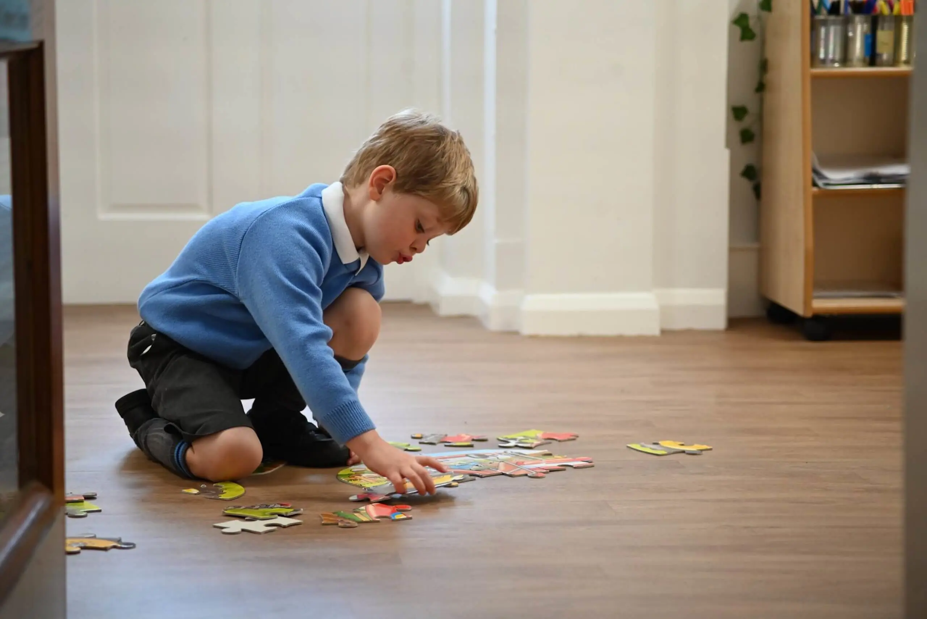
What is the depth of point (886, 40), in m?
6.272
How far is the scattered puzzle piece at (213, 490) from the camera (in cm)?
509.3
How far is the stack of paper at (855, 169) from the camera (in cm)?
628.6
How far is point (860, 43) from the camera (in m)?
6.277
